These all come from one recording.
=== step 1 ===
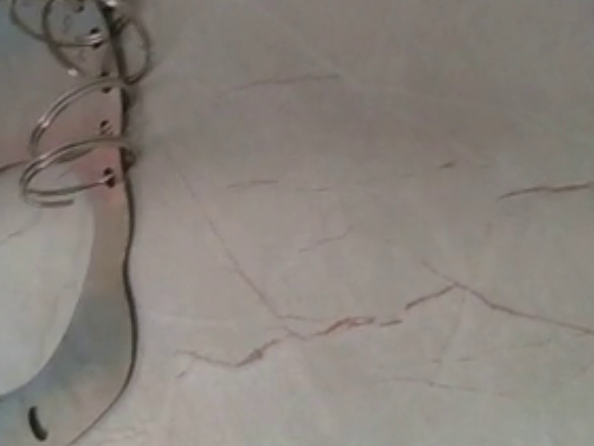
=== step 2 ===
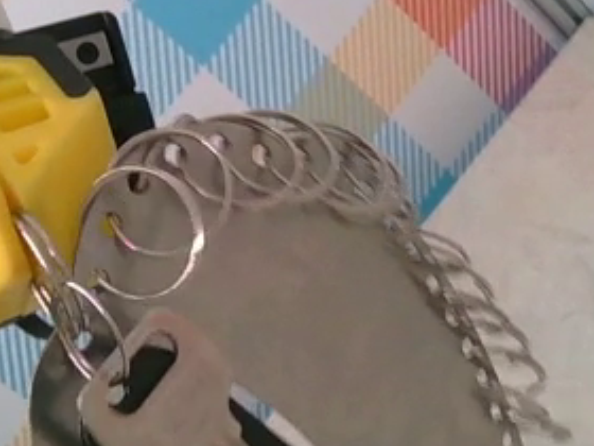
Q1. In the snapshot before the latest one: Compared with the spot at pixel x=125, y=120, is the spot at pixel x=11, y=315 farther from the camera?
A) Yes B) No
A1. A) Yes

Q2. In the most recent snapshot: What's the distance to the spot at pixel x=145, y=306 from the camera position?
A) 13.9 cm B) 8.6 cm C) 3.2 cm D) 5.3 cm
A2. A) 13.9 cm

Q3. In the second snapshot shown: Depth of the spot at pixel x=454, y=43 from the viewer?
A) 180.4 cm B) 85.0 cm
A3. B) 85.0 cm

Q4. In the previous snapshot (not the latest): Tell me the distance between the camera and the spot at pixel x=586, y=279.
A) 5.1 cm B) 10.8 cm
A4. B) 10.8 cm

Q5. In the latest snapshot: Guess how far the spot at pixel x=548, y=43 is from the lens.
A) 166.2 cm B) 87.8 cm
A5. B) 87.8 cm

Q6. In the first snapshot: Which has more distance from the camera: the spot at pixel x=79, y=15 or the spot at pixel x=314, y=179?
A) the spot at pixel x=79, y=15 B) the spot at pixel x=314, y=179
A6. A) the spot at pixel x=79, y=15

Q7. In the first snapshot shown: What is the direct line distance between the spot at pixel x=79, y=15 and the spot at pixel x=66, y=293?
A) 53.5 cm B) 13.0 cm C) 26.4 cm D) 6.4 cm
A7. D) 6.4 cm

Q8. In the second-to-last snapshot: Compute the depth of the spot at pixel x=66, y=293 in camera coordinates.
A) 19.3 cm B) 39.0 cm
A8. A) 19.3 cm

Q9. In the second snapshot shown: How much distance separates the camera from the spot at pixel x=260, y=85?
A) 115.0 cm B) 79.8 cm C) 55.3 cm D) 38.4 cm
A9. B) 79.8 cm

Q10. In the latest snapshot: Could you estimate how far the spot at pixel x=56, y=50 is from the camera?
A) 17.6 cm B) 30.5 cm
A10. A) 17.6 cm

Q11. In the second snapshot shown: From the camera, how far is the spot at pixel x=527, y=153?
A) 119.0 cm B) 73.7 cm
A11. B) 73.7 cm

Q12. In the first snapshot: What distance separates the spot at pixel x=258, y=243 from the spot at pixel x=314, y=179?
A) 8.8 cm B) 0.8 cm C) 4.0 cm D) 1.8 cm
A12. D) 1.8 cm

